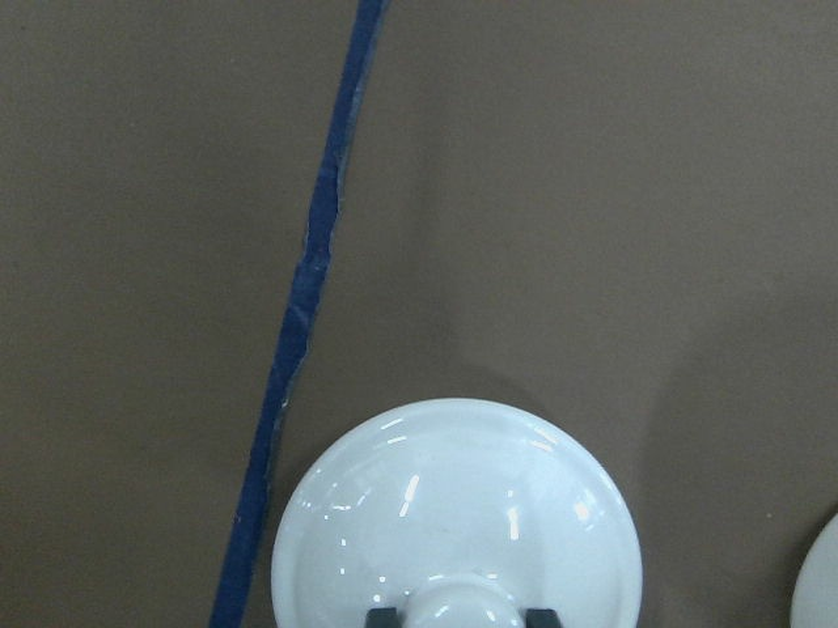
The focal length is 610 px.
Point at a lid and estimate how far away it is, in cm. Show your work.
Location: (458, 512)
Opposite edges: (284, 513), (629, 513)
Size in pixels = 629 - 284 = 345 px
True size ≈ 10.0 cm
Distance from the camera = focal length · true size / size in pixels = 610 · 10.0 / 345 = 17.7 cm
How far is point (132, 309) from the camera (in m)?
0.184
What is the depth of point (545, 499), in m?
0.170
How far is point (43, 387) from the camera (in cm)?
18.5
